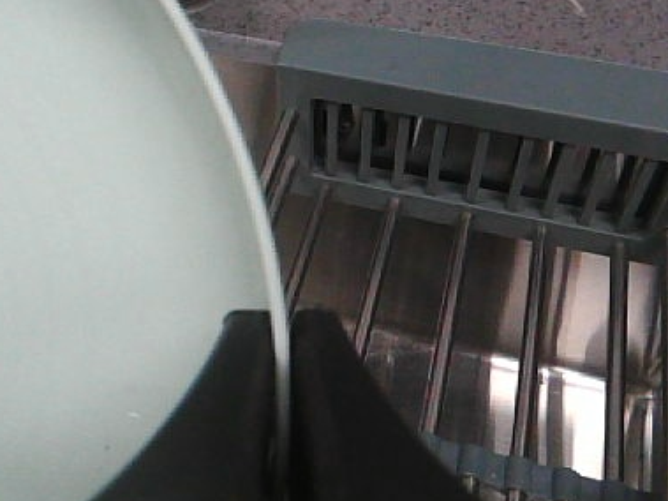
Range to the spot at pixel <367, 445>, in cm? Somewhere near 8 cm.
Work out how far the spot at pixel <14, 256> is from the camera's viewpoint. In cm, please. Roughly 16 cm.
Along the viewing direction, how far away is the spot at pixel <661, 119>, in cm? Estimated at 37 cm.
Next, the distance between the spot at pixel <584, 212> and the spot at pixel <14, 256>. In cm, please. Estimated: 32 cm.
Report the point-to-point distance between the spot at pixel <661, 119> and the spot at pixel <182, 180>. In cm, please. It comes to 28 cm.
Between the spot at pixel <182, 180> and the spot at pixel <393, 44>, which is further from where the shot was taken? The spot at pixel <393, 44> is further away.
